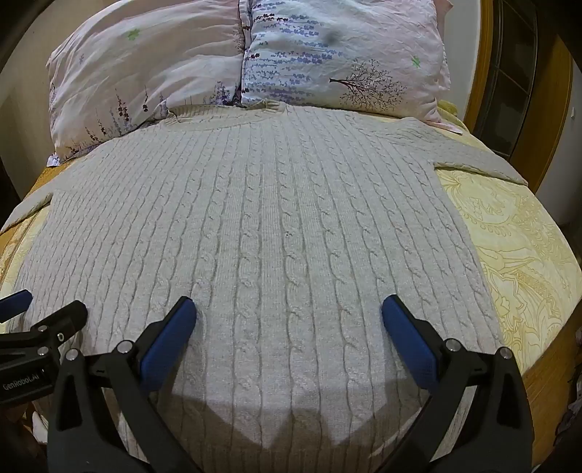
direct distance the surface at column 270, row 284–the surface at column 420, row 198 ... 14.7 cm.
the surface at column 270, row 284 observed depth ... 11.5 cm.
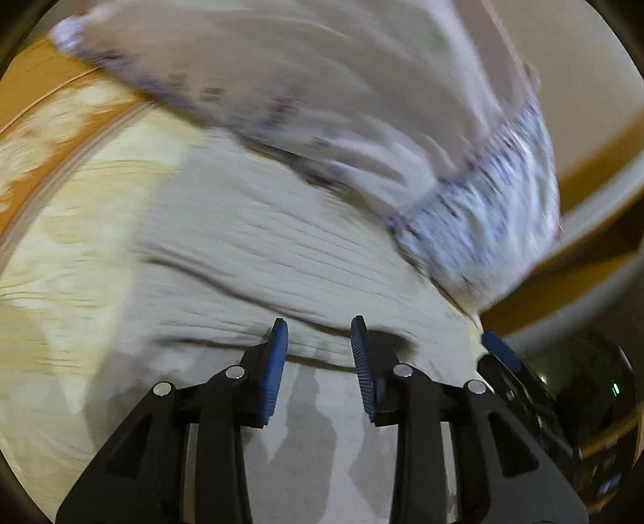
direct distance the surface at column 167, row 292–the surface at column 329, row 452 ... 13.9 cm.
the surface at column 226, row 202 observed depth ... 16.1 cm.
